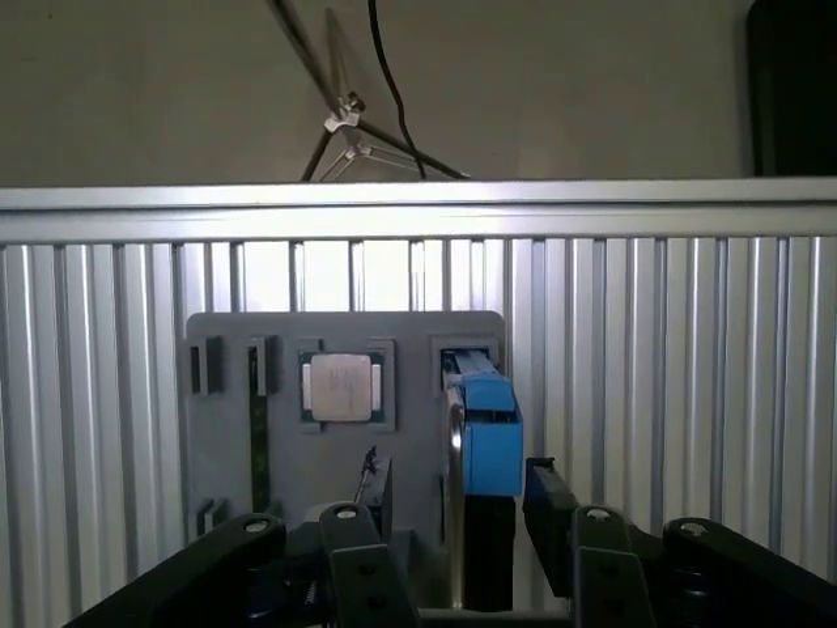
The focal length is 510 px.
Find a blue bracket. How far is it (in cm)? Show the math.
Pixel: (492, 457)
Edge pixels: (465, 426), (521, 417)
Span in pixels = √((521 - 465)² + (426 - 417)²) = 57 px
Actual span ≈ 2.1 cm
Distance = focal length × actual span / span in pixels = 510 × 2.1 / 57 = 18.8 cm
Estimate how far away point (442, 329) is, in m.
0.329
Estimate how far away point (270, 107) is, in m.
1.132
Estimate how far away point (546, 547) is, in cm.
11.2
